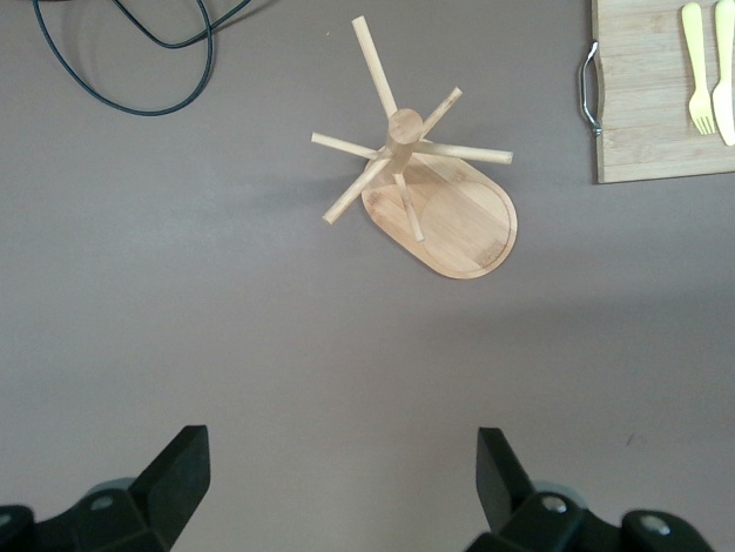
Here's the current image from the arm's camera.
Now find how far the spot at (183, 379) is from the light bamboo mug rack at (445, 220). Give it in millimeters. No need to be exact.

about 422 millimetres

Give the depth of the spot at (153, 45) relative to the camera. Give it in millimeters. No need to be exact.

about 590 millimetres

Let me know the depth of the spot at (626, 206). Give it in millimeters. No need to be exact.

about 599 millimetres

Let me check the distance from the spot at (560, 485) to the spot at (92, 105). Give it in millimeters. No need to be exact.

about 827 millimetres

